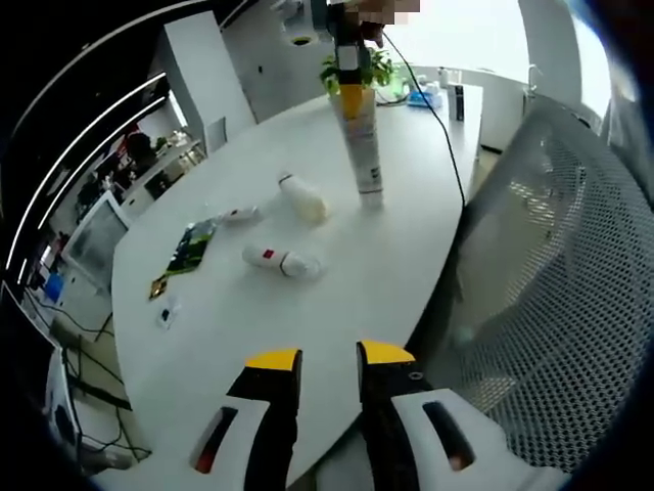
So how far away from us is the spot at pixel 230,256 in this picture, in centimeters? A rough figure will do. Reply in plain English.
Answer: The spot at pixel 230,256 lies at roughly 36 cm from the camera.
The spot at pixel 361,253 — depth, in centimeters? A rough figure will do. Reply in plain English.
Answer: Seen from the camera, the spot at pixel 361,253 lies at a depth of 29 cm.
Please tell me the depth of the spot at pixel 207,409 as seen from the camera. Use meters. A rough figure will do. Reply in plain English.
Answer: From where the picture was taken, the spot at pixel 207,409 is about 0.18 m away.
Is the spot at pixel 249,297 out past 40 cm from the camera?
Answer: No
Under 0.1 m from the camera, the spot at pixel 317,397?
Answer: No
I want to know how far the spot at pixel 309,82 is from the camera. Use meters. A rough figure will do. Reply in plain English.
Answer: The depth of the spot at pixel 309,82 is 2.26 m.
